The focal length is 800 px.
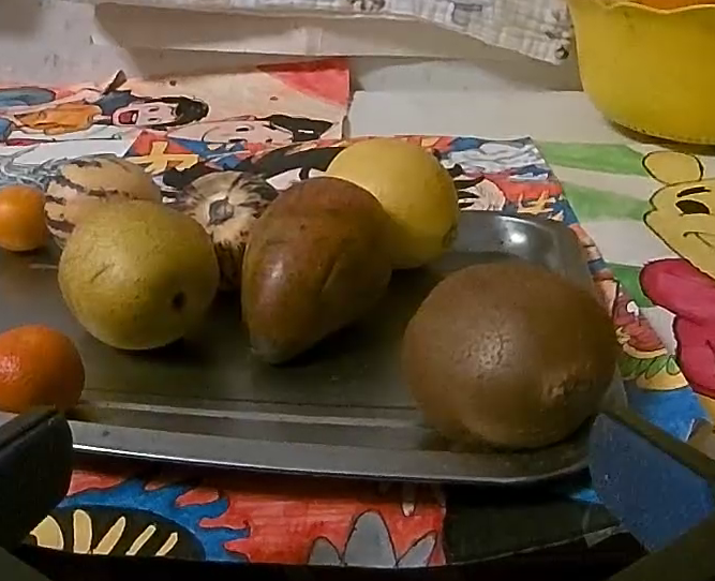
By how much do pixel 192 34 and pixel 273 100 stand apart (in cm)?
9.0

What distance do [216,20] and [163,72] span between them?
2.89 inches

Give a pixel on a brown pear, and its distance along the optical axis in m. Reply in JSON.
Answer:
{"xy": [315, 267], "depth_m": 0.272}

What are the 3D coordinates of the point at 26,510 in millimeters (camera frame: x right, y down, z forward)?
(-48, 33, 108)

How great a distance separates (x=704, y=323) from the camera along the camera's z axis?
1.001 ft

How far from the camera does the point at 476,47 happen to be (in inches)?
25.19

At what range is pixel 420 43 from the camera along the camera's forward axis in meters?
0.637

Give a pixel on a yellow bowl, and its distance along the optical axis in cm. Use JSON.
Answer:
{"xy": [696, 66], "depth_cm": 45.2}

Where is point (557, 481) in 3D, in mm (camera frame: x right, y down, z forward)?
(53, 52, 207)

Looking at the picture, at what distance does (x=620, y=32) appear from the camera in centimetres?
47.2

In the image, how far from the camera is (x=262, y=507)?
8.45 inches

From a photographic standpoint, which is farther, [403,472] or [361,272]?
[361,272]

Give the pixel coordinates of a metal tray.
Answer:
(213, 430)

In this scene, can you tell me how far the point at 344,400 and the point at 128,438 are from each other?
0.074 meters

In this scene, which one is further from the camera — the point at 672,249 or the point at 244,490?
the point at 672,249

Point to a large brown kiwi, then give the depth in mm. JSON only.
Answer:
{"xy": [509, 354], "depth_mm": 200}

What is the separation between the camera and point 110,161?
0.356 m

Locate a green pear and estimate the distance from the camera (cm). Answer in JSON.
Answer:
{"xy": [138, 273], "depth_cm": 26.1}

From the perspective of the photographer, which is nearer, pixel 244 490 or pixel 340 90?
pixel 244 490

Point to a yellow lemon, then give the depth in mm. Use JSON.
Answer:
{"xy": [397, 185], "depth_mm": 323}

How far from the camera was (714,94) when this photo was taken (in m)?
0.461

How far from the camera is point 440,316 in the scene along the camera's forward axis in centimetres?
21.9

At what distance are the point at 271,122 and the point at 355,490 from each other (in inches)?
16.46
